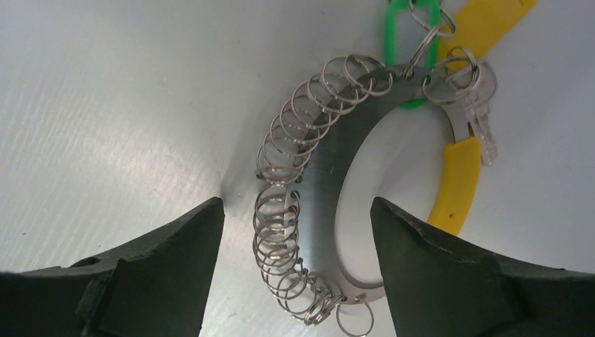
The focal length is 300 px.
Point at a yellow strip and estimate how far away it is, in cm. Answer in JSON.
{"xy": [462, 164], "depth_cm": 14.4}
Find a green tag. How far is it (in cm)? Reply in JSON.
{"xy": [397, 36], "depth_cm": 12.6}
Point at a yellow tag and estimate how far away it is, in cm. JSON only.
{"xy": [486, 19], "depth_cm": 12.4}
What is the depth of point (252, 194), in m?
0.15
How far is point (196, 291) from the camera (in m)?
0.11
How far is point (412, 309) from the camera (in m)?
0.10
